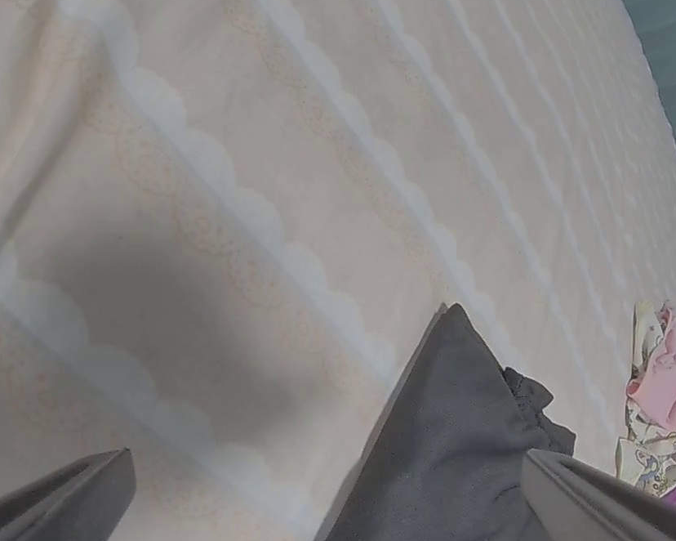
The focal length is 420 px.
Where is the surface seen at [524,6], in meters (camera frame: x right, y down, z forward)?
(0.189, -0.262, 0.361)

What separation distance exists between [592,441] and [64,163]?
495mm

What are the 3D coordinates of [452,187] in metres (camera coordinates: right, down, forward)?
(0.069, -0.050, 0.248)

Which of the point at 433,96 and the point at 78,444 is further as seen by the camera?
the point at 433,96

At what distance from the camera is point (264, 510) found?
0.507ft

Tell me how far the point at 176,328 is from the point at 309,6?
0.161 meters

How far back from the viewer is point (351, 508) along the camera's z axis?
0.174 meters

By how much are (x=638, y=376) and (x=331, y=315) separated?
1.672ft

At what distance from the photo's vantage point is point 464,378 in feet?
0.711

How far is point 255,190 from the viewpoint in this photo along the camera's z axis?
0.532ft

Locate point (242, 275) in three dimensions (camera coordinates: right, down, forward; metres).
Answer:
(-0.036, 0.002, 0.156)

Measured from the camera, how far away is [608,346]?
0.430 m

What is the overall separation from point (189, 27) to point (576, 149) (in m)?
0.406

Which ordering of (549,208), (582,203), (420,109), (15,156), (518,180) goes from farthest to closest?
(582,203) > (549,208) > (518,180) > (420,109) > (15,156)

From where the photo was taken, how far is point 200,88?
14.7 centimetres

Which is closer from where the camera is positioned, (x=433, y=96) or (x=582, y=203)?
(x=433, y=96)

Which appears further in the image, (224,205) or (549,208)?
(549,208)

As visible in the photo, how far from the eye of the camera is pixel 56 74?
112mm

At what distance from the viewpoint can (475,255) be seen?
0.259 metres

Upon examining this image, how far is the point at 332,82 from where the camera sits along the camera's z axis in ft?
0.628

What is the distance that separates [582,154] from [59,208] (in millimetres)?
475

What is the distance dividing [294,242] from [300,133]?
0.048 metres

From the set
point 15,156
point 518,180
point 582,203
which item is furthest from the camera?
point 582,203
